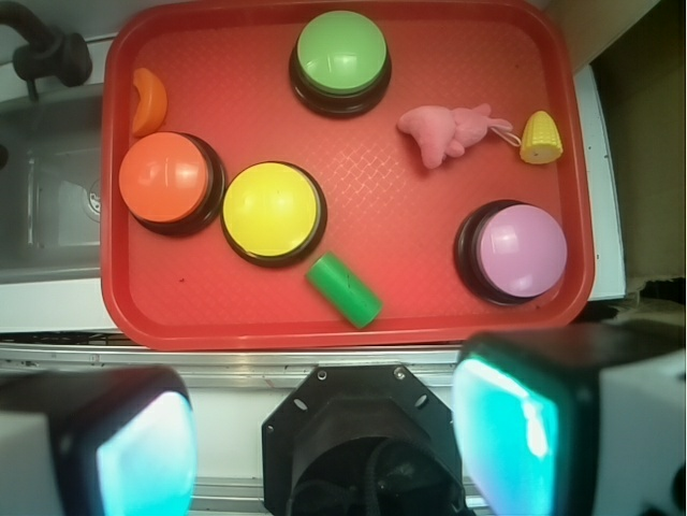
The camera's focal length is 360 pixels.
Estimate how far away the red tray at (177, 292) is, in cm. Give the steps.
Real span ≈ 40.6 cm
Opposite edges: (103, 176), (585, 171)
Apparent span = √((585 − 103)² + (176 − 171)²) = 482 px
Depth = focal length × real span ÷ apparent span = 360 × 40.6 ÷ 482 = 30.3 cm
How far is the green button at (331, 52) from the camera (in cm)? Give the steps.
Real span ≈ 7.0 cm
Opposite edges: (297, 52), (385, 52)
Apparent span = 385 − 297 = 88 px
Depth = focal length × real span ÷ apparent span = 360 × 7.0 ÷ 88 = 28.6 cm
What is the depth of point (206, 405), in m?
0.285
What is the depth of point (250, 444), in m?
0.284
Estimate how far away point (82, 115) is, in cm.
30.8
